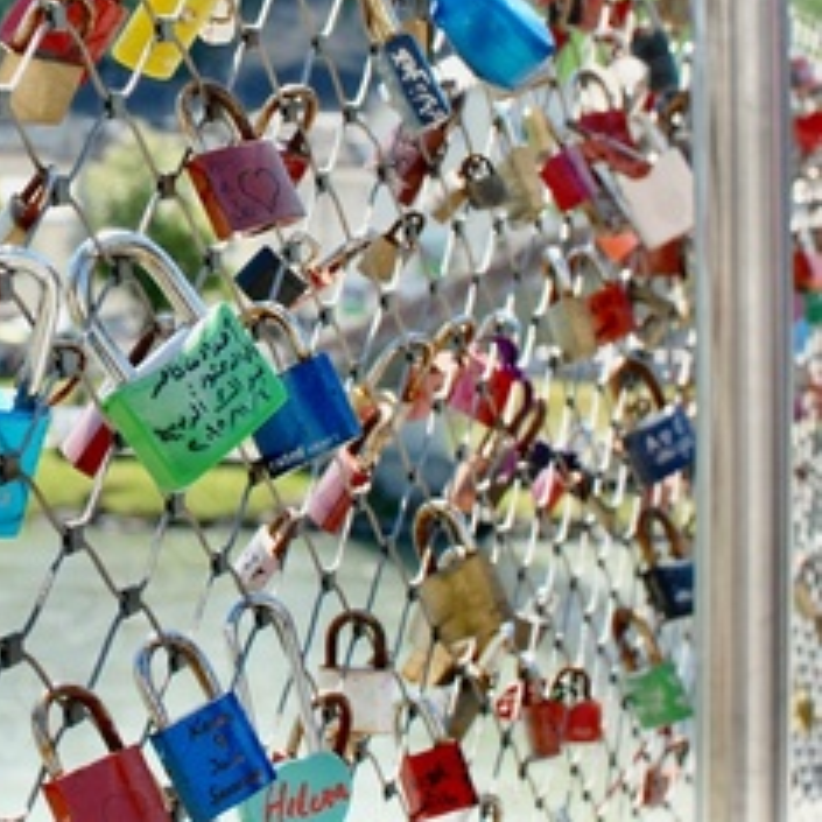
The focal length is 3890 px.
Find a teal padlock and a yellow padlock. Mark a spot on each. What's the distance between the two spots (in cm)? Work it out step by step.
Teal padlock: pixel (176, 372), depth: about 104.8 cm
Yellow padlock: pixel (166, 22), depth: about 112.6 cm
Offset across the image: about 9.8 cm
Depth offset = 112.6 - 104.8 = 7.8 cm
Total distance = sqrt(offset across the image^2 + depth offset^2) = sqrt(9.8^2 + 7.8^2) = 12.5 cm
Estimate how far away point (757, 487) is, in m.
1.47
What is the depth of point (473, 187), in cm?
140.1
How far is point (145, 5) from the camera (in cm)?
112.8
